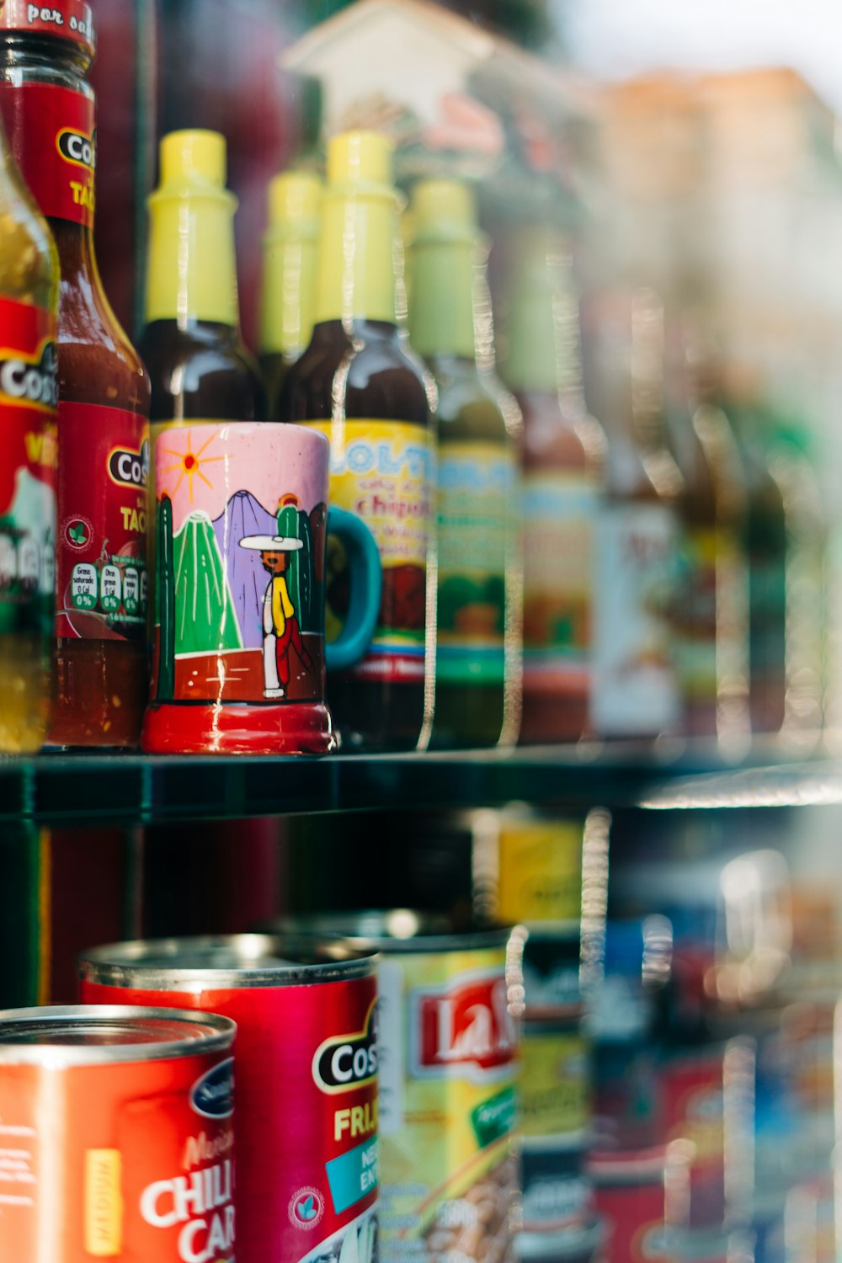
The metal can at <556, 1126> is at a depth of 72.8 centimeters.
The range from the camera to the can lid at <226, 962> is 61.0 centimeters.
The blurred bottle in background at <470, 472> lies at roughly 69.0 centimeters from the camera.
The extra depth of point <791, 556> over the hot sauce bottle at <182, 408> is 29.5 centimeters.
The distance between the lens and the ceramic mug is 56.6 centimeters.
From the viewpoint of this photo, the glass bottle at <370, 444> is 63.7 centimeters away.
